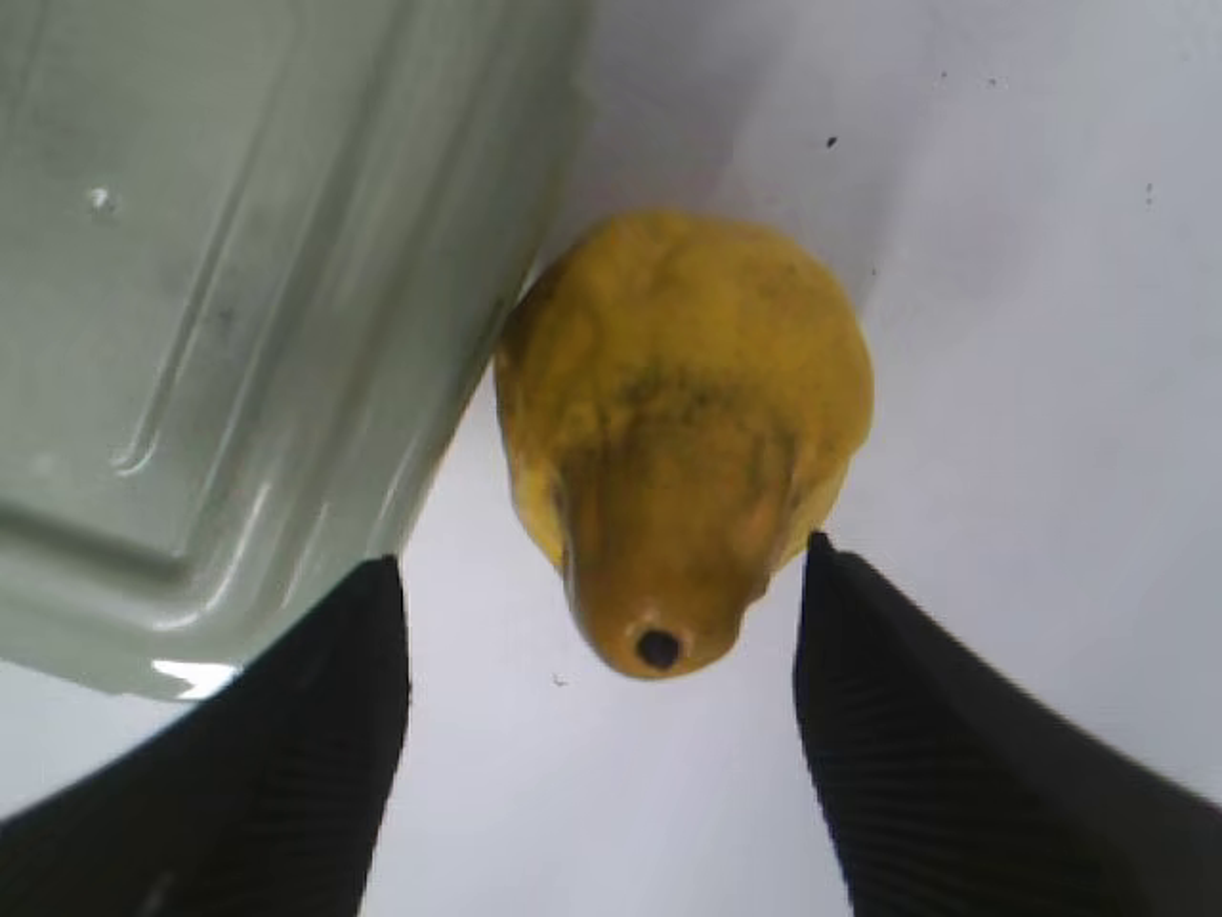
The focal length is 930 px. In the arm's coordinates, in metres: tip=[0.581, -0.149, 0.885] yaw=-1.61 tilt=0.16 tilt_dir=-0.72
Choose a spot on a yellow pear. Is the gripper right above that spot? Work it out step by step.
Yellow pear: at (684, 383)
Where the gripper would land: (599, 592)
Gap right in the image ≈ 0.016 m
Gap up in the image ≈ 0.024 m
Image right, in the arm's axes = (cos(yaw), sin(yaw)) = (cos(-1.61), sin(-1.61)) = (-0.039, -0.999)
Image up, in the arm's axes = (-sin(yaw), cos(yaw)) = (0.999, -0.039)
Move = gap right * image right + gap up * image up = 0.016 * (-0.039, -0.999) + 0.024 * (0.999, -0.039) = (0.023, -0.017) m
Goal = tip + move = (0.581, -0.149) + (0.023, -0.017) = (0.604, -0.166) m
Distance to move = sqrt(0.023^2 + (-0.017)^2) = 0.029 m
Lined up (within 0.02 m)? 0.029 >= 0.02, so no
